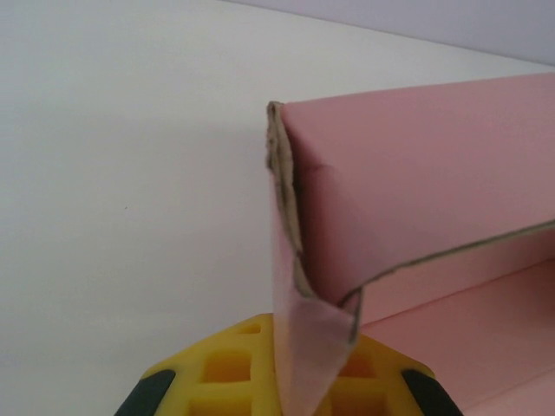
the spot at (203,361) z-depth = 67 mm
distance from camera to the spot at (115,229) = 252 mm
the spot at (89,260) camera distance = 235 mm
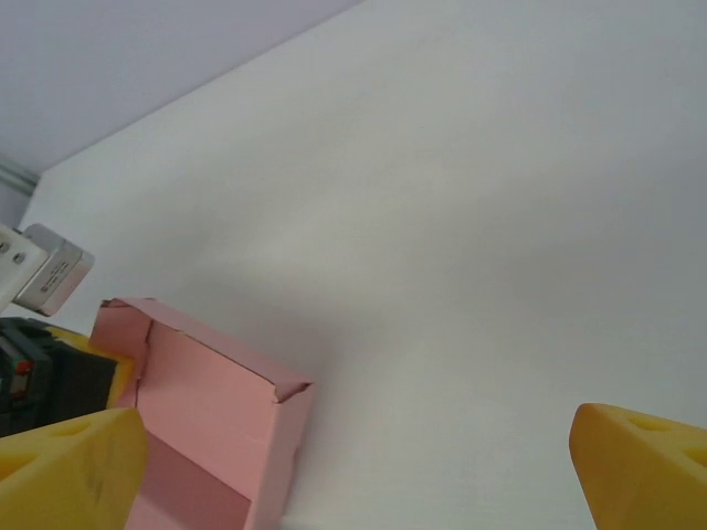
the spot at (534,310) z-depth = 260 mm
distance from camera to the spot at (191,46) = 503 mm
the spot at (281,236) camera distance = 395 mm
